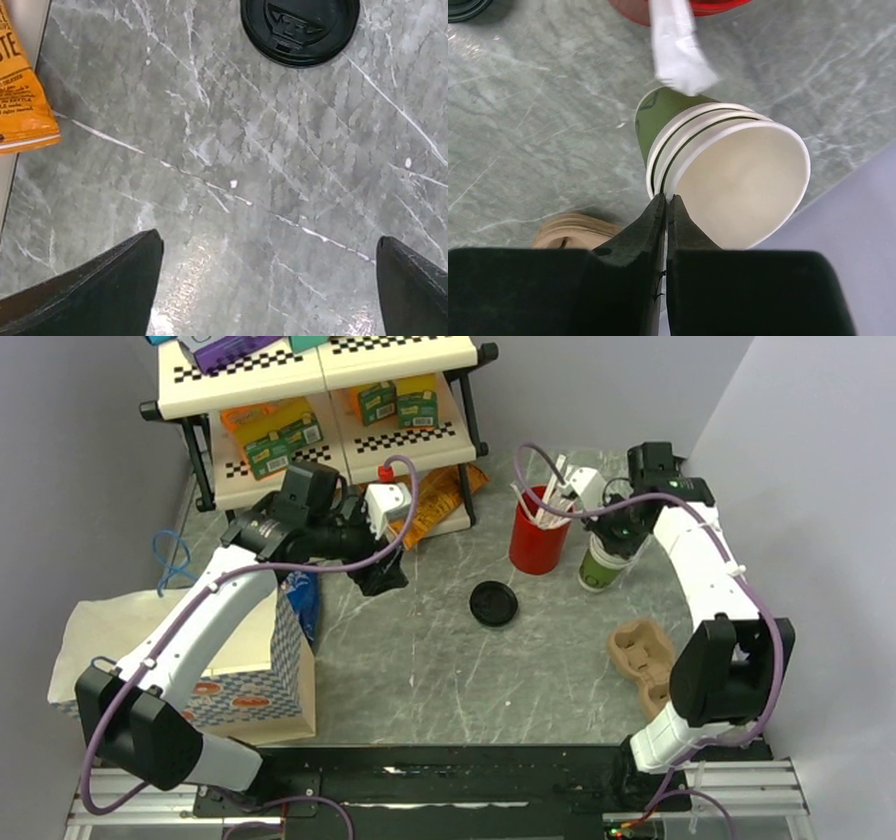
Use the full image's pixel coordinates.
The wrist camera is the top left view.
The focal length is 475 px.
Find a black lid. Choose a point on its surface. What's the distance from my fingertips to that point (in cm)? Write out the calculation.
Where the fingertips would meet: pixel (266, 246), depth: about 14.9 cm
Black lid: pixel (300, 9), depth: about 37.4 cm
Ahead = object depth - fingertip depth = 37.4 - 14.9 = 22.5 cm
Right of the fingertips: about 1.7 cm
Down from the fingertips: about -16.1 cm
Total distance = sqrt(ahead^2 + right^2 + down^2) = sqrt(22.5^2 + 1.7^2 + (-16.1)^2) = 27.7 cm
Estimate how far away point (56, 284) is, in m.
0.100
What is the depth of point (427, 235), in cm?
38.3
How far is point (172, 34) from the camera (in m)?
0.387
